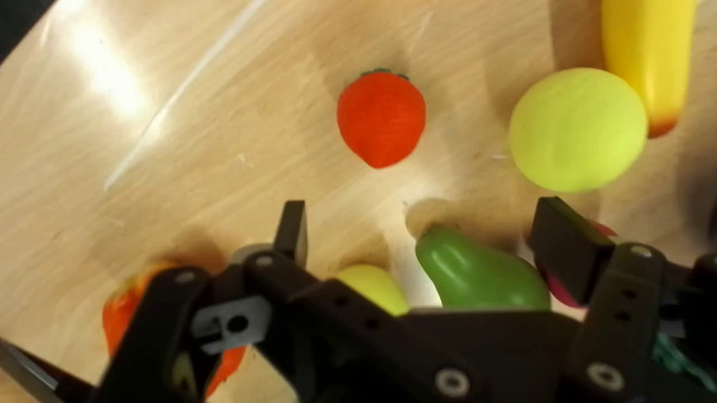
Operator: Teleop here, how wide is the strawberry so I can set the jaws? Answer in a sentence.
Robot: The span of the strawberry from edge to edge is 4.2 centimetres.
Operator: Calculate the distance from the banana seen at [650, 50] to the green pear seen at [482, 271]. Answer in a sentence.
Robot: Measured in 3D, the distance from the banana to the green pear is 13.5 centimetres.
